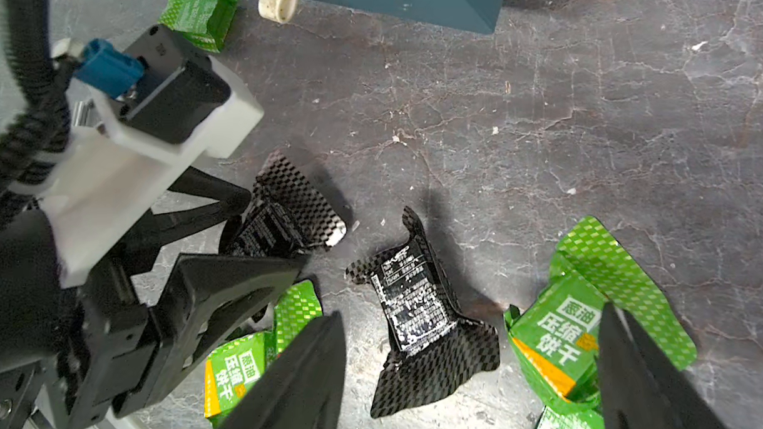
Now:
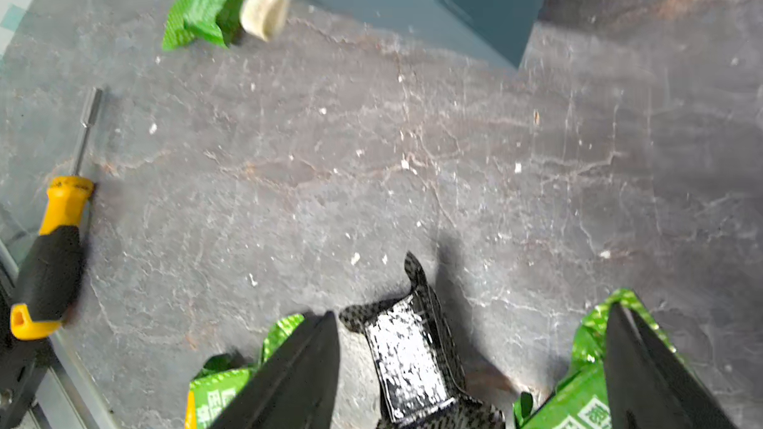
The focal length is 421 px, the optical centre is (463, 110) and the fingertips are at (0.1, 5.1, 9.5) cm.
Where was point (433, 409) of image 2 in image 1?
[435, 337]
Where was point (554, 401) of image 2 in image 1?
[537, 304]
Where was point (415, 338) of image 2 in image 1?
[416, 279]
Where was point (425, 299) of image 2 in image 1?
[423, 246]
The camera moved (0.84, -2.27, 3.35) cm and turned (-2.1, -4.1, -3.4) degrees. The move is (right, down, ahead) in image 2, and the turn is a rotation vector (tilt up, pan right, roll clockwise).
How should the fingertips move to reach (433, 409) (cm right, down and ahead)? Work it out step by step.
In image 1: (435, 337)
Lens distortion: small
With the camera's turn undone = (435, 337) rotated by (2.1, 4.1, 3.4) degrees = (453, 316)
Shift in y = 316 − 409 = -93 px
Pixels from centre = 316 − 110 = 206 px
Depth = (focal length × move down − pixels from centre × move ahead) / shift = (421 × (-2.27) − 206 × 3.35) / (-93) = (-955.67 − 690.1) / (-93) = -1645.77 / (-93) = 17.7 cm
Right of the camera ≈ -1.3 cm
Down from the camera ≈ 11.7 cm
From the fingertips = (right, down, depth) − fingertips = (-1.3, 11.7, 17.7) − (0.1, 5.1, 9.5) = (-1.4, 6.6, 8.2) cm
Between the fingers? no
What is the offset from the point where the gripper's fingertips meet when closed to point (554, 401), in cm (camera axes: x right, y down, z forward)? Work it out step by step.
In image 1: (537, 304)
Lens distortion: small
With the camera's turn undone = (537, 304) rotated by (2.1, 4.1, 3.4) degrees = (556, 293)
Shift in y = 293 − 401 = -108 px
Pixels from centre = 293 − 110 = 183 px
Depth = (focal length × move down − pixels from centre × move ahead) / shift = (421 × (-2.27) − 183 × 3.35) / (-108) = (-955.67 − 613.05) / (-108) = -1568.72 / (-108) = 14.5 cm
Right of the camera ≈ 3.1 cm
Down from the camera ≈ 9.4 cm
From the fingertips = (right, down, depth) − fingertips = (3.1, 9.4, 14.5) − (0.1, 5.1, 9.5) = (3.0, 4.3, 5.0) cm
Between the fingers? no
